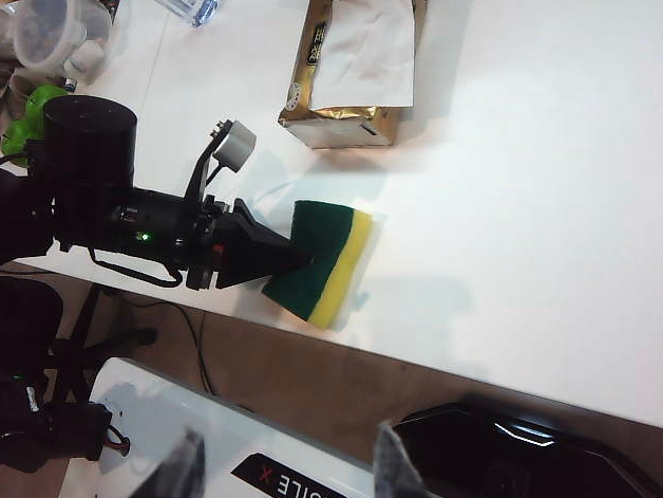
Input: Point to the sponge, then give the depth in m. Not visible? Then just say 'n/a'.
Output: (323, 263), 0.405 meters
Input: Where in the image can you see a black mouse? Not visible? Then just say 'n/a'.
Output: n/a
